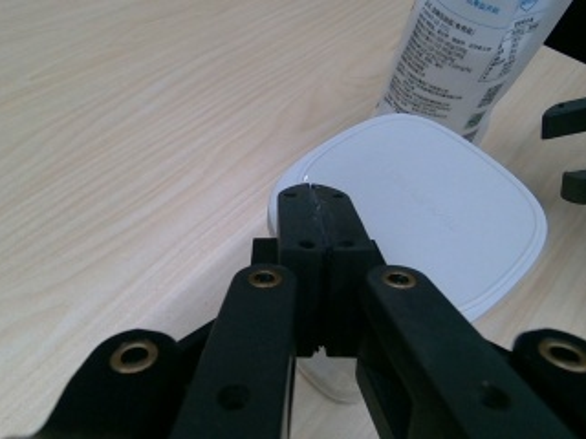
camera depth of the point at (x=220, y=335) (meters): 0.062
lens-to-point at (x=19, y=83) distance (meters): 0.307
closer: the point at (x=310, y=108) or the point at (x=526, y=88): point at (x=310, y=108)
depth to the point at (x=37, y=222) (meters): 0.239
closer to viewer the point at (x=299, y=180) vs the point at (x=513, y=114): point at (x=299, y=180)
